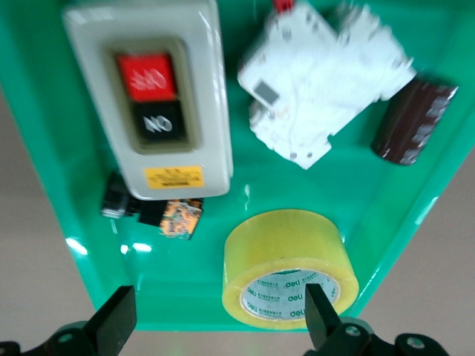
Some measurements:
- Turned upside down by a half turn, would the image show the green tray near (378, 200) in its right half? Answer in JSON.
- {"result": "no"}
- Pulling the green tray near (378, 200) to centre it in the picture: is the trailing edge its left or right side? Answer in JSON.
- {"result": "right"}
